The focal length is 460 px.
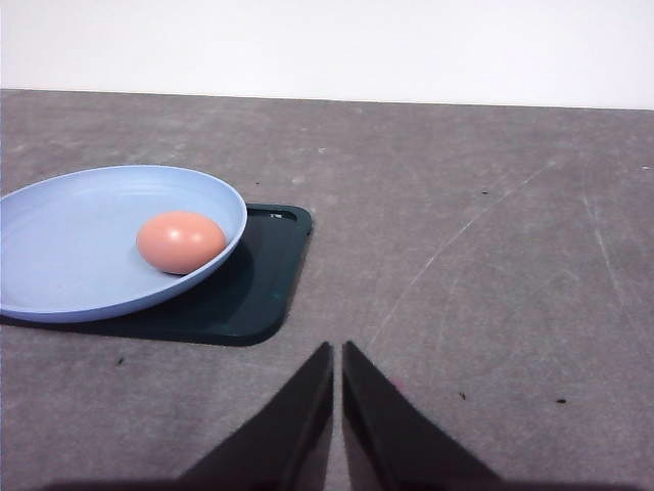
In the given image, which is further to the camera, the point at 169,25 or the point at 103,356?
the point at 169,25

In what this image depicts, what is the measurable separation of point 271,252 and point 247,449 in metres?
0.288

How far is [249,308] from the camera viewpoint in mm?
302

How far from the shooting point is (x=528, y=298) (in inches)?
12.73

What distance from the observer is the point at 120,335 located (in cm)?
28.6

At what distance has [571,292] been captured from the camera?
1.080ft

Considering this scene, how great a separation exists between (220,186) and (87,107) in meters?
0.391

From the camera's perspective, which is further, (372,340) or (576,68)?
(576,68)

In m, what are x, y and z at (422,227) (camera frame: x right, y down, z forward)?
(0.075, -0.015, 0.400)

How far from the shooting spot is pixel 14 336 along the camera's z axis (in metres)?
0.286

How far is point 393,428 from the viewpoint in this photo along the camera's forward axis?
79 mm

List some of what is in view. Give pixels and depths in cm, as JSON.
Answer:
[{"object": "blue plate", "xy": [72, 266], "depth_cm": 33.0}, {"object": "black tray", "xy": [261, 281], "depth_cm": 32.6}]

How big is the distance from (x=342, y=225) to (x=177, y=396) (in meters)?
0.201

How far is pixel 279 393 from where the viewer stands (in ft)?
0.304

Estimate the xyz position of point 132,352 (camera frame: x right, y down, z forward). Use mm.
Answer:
(-121, 64, 277)

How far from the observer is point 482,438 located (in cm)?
23.2

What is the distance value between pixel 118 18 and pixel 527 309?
671mm

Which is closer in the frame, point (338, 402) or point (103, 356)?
point (338, 402)
